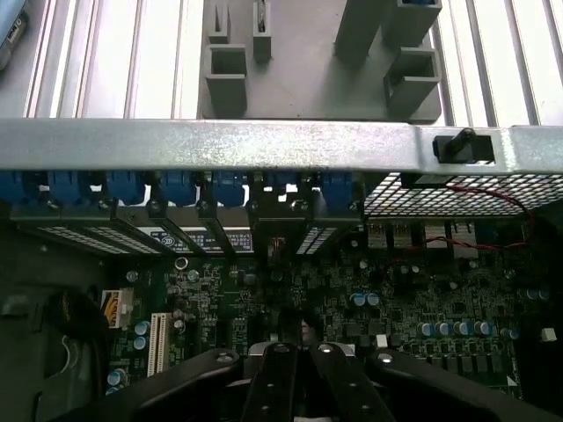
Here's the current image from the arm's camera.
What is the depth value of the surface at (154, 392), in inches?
approximately 3.2 inches
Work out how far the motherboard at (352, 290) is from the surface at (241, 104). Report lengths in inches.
approximately 6.6 inches
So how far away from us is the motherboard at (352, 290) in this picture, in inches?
approximately 9.6 inches
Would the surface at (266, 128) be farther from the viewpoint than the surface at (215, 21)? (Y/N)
N
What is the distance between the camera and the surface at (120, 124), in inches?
approximately 4.1 inches
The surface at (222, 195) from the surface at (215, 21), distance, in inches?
approximately 8.5 inches
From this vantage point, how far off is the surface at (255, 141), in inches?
approximately 4.1 inches
